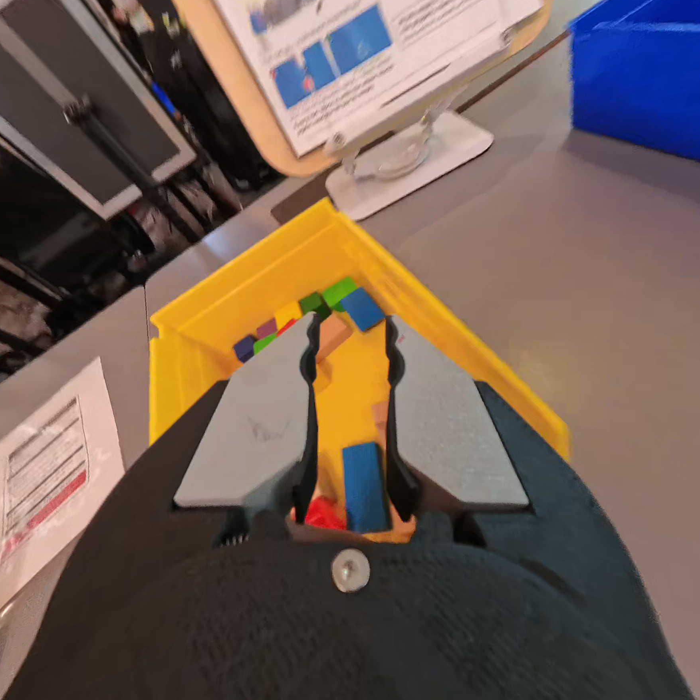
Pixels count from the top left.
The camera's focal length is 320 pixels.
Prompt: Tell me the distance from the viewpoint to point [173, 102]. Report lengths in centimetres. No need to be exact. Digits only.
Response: 121

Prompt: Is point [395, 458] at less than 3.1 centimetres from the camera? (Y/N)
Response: N

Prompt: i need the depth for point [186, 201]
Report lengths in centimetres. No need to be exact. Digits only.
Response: 229

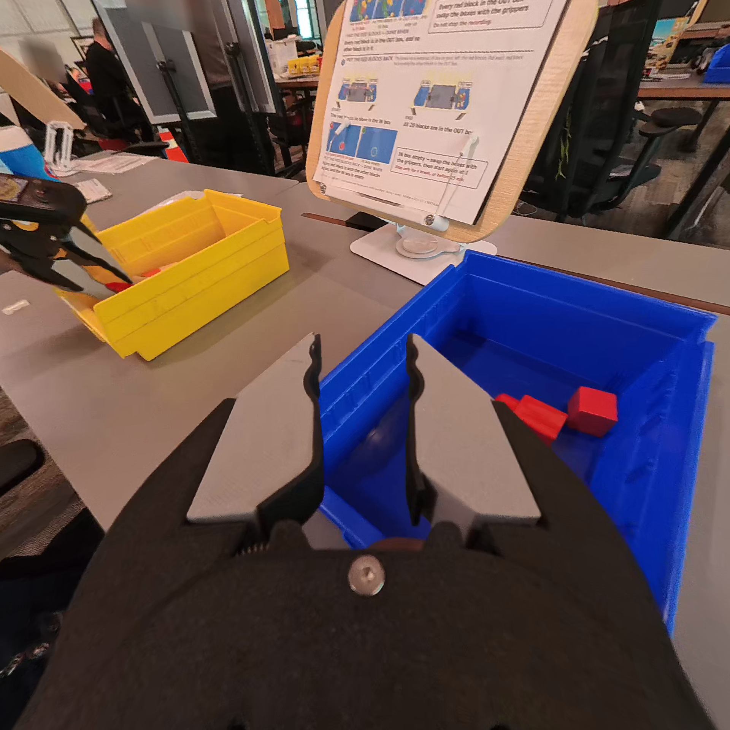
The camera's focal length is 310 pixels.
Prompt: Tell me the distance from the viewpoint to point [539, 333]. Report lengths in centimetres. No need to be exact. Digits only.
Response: 34

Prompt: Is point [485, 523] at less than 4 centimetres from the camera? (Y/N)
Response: N

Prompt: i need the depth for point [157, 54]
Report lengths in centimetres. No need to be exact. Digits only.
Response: 102

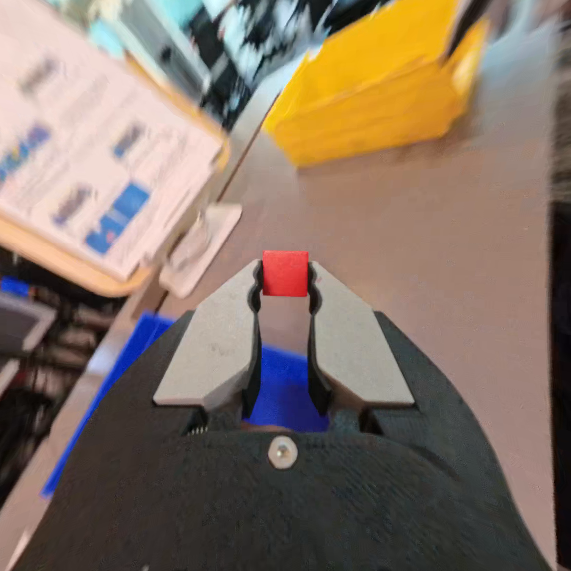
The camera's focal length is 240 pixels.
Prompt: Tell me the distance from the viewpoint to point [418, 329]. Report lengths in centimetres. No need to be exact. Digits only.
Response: 24

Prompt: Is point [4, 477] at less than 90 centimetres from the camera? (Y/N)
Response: N

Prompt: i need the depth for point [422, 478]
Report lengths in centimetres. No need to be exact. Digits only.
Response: 5

